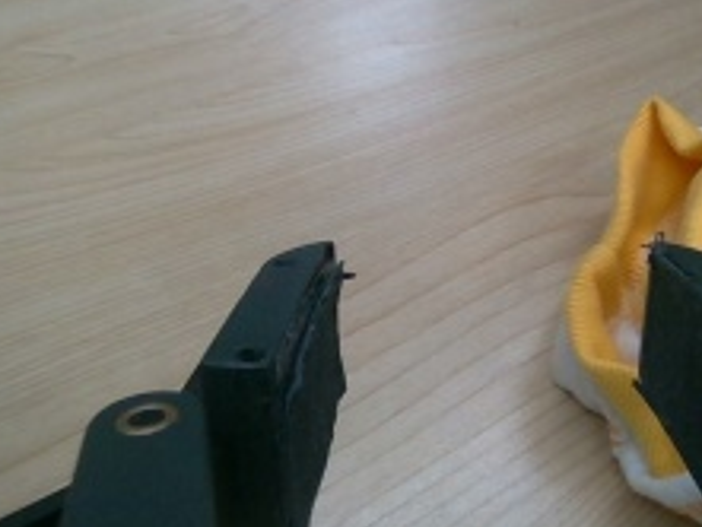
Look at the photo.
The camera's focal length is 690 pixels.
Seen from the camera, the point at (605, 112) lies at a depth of 0.263 metres.
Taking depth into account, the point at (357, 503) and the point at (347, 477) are 0.007 metres apart.
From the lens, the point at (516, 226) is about 0.227 metres away.
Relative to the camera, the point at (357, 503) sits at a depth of 0.174 metres.
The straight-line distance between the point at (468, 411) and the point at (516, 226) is 0.070 metres.
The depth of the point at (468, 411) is 0.188 metres.
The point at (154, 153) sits 0.247 metres from the camera.
